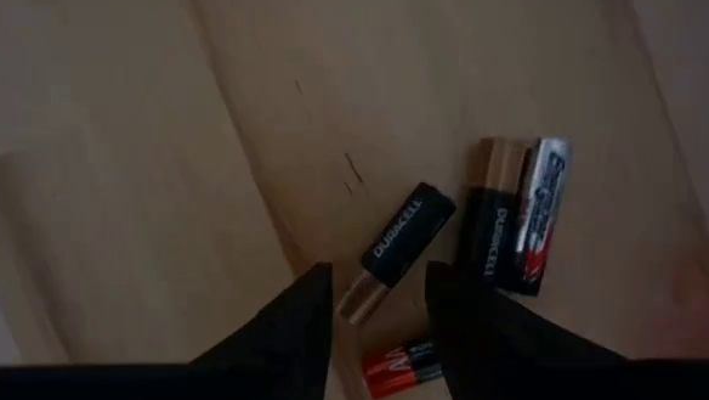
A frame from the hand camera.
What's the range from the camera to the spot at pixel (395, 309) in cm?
12.7
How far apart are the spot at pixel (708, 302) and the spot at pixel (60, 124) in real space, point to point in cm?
22.0
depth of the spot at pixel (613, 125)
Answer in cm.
13.0
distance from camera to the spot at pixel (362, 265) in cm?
11.7
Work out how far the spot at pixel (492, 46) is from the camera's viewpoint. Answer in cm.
12.7
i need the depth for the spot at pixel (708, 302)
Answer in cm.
13.4
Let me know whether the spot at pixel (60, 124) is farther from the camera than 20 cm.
no
